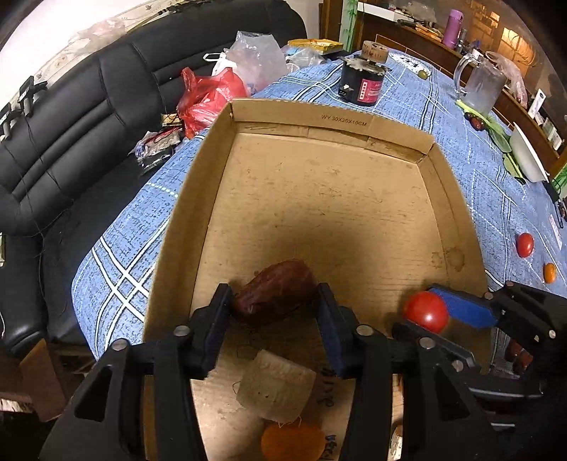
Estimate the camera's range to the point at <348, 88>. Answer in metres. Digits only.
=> 0.222
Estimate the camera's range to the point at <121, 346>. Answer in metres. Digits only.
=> 0.060
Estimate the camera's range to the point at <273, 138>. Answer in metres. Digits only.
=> 0.188
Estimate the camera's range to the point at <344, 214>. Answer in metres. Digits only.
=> 0.154
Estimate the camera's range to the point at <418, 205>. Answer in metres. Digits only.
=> 0.162
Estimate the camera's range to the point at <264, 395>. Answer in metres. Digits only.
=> 0.076
